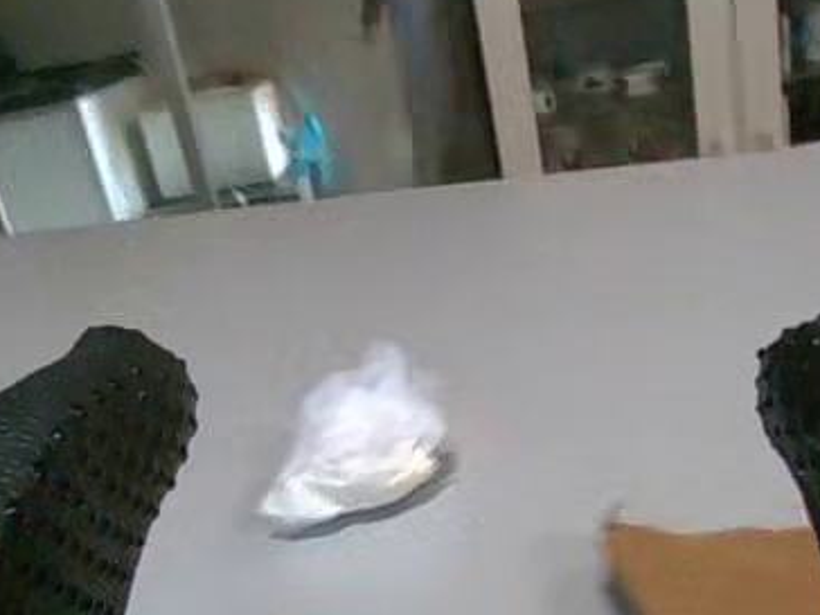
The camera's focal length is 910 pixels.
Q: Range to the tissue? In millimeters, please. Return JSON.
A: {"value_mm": 291}
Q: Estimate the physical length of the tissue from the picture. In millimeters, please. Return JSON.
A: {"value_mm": 69}
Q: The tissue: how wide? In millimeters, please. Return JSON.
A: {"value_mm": 45}
